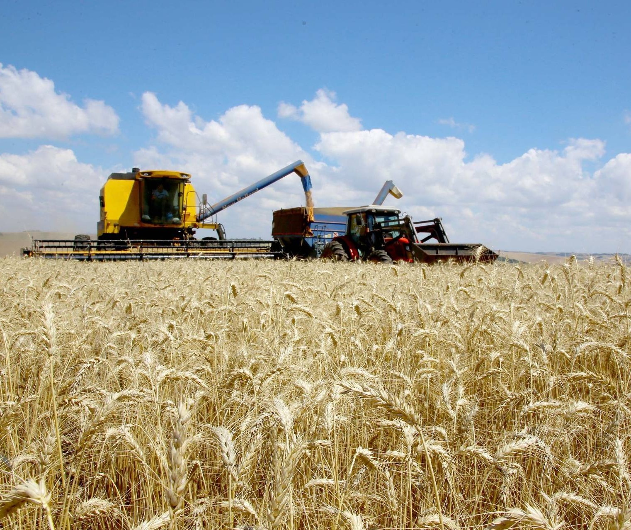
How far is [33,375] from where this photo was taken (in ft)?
6.95

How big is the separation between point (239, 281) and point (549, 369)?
11.2 feet

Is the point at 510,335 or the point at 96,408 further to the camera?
the point at 510,335

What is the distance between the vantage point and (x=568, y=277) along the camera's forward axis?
4.16m

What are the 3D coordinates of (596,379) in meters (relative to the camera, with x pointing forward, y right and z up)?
(2.15, 1.34, -0.55)

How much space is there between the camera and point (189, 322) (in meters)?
2.90

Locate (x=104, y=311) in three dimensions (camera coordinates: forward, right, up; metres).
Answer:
(3.34, -1.56, -0.34)

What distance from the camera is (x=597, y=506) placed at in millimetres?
1246

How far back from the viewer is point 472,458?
165 centimetres

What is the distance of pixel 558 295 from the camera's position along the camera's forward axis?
380 centimetres

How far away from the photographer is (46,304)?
150cm

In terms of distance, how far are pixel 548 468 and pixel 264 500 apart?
3.08ft

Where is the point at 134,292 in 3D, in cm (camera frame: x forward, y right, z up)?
(407, -163, -24)

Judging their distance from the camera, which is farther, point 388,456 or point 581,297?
point 581,297

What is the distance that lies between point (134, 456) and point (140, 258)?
455 inches

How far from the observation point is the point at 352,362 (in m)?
2.53

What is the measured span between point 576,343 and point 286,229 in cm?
1615

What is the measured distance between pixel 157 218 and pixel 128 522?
14.3m

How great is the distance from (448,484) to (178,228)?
14719 mm

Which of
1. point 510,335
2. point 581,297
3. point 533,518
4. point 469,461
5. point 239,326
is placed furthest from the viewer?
point 581,297

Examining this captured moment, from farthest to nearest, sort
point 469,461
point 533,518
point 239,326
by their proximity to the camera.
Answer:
1. point 239,326
2. point 469,461
3. point 533,518

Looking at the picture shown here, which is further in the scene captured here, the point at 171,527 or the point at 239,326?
the point at 239,326

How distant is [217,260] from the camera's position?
1295cm
